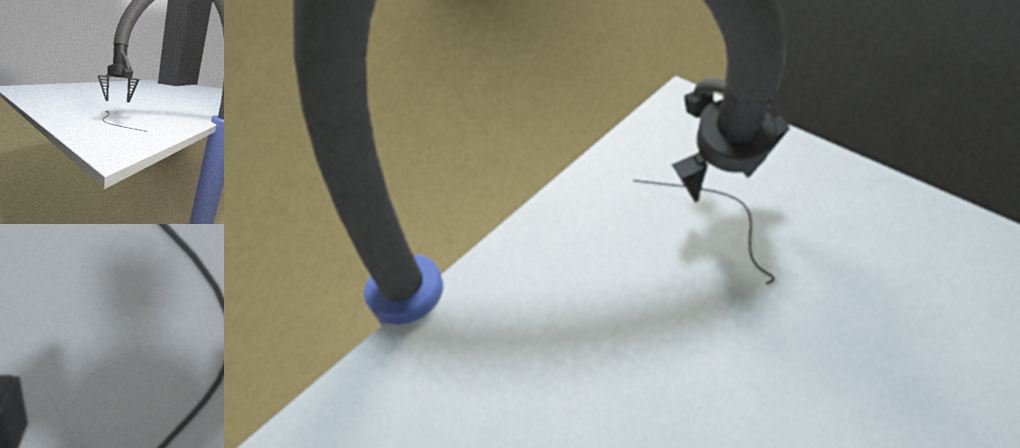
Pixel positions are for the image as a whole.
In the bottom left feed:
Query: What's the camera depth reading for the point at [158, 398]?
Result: 16.5 cm
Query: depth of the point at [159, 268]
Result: 15.1 cm
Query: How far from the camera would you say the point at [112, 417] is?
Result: 16.7 cm
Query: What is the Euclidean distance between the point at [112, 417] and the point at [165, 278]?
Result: 7.3 cm
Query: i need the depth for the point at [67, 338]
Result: 15.8 cm
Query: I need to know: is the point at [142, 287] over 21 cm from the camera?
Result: no
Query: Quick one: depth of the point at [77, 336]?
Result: 15.8 cm
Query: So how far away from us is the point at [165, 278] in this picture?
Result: 15.2 cm
